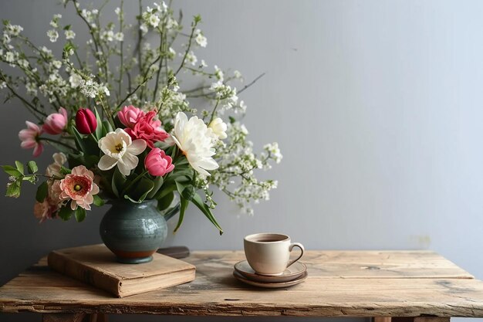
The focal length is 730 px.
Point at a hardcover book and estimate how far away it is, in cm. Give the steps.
Position in the image: (119, 273)
Edges: (47, 259), (194, 278)
Size in the image = sqrt((194 - 47)^2 + (278 - 259)^2) = 148 px
True size ≈ 27.8 cm
Depth = focal length * true size / size in the image = 730 * 27.8 / 148 = 137.1 cm
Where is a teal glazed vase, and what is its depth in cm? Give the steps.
Position in the image: (135, 229)
Edges: (104, 243), (178, 210)
Size in the image = sqrt((178 - 104)^2 + (243 - 210)^2) = 81 px
True size ≈ 15.5 cm
Depth = focal length * true size / size in the image = 730 * 15.5 / 81 = 139.7 cm
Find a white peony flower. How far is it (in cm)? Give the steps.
Position in the image: (194, 142)
Edges: (179, 112), (209, 174)
Size in the image = sqrt((209 - 179)^2 + (174 - 112)^2) = 69 px
True size ≈ 12.9 cm
Depth = focal length * true size / size in the image = 730 * 12.9 / 69 = 136.5 cm
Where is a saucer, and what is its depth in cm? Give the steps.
Position in the image: (270, 284)
Edges: (234, 277), (302, 281)
Size in the image = sqrt((302 - 234)^2 + (281 - 277)^2) = 68 px
True size ≈ 12.9 cm
Depth = focal length * true size / size in the image = 730 * 12.9 / 68 = 138.5 cm
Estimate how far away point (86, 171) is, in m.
1.330
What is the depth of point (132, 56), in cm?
166.2
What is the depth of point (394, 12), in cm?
165.1
